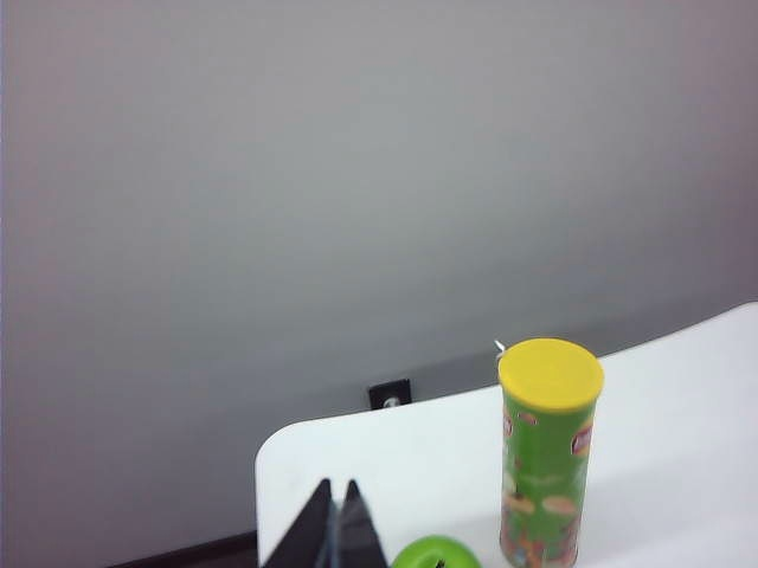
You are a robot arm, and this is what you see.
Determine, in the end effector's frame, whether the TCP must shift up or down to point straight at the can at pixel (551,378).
Down
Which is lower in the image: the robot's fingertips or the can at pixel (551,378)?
The robot's fingertips
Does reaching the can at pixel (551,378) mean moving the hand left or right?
Right
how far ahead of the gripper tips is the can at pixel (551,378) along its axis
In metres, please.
0.229 m
